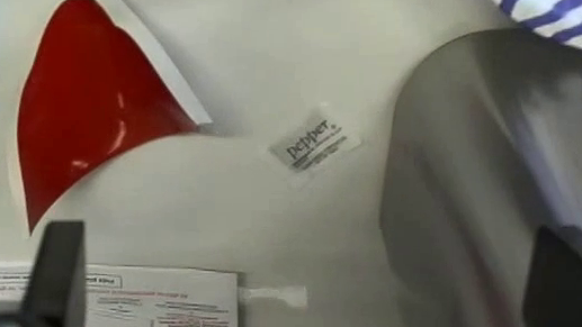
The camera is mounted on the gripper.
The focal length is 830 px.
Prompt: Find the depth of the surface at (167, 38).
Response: 32.8cm.

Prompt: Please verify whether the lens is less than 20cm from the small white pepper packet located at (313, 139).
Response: Nope.

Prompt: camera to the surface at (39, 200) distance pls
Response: 36.0cm.

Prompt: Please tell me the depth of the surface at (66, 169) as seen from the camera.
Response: 35.1cm.

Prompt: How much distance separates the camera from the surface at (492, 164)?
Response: 28.6cm.

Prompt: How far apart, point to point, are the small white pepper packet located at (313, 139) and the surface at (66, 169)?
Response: 10.8cm.

